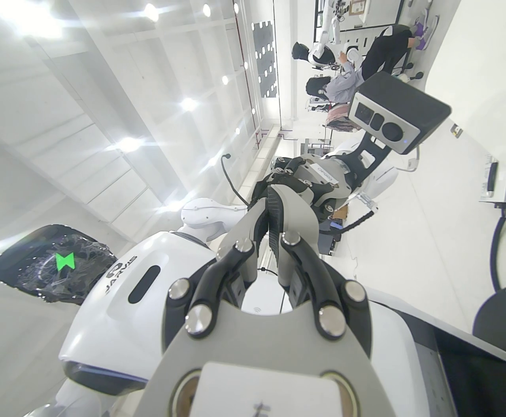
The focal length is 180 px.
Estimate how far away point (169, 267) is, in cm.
36.2
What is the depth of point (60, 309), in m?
2.358
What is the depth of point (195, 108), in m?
4.182
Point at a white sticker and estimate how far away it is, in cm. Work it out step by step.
Location: (227, 390)
Endpoints: (197, 389), (338, 389)
Size in the image = 338 − 197 = 141 px
True size ≈ 3.5 cm
Distance from the camera = focal length × true size ÷ size in the image = 180 × 3.5 ÷ 141 = 4.5 cm
